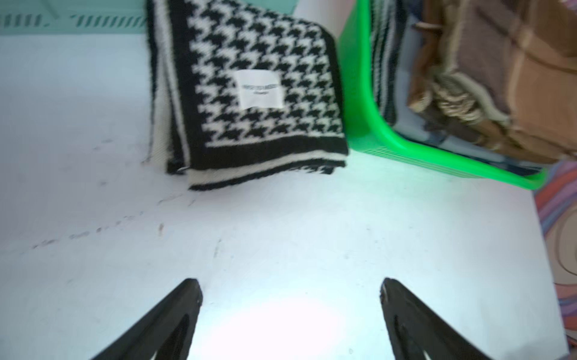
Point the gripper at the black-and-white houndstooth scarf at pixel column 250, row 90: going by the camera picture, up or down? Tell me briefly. Up, in its own frame.
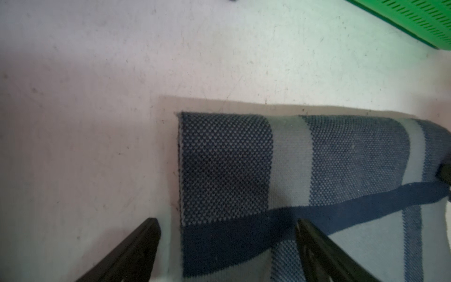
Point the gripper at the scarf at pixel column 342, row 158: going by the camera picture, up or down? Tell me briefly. Up, in its own frame.
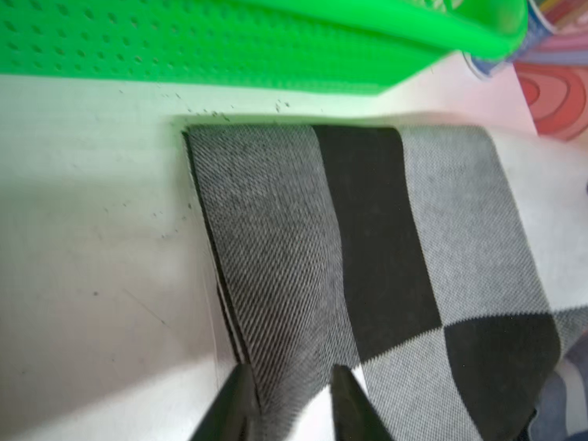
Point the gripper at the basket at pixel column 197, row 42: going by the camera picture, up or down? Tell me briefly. Up, in its own frame.
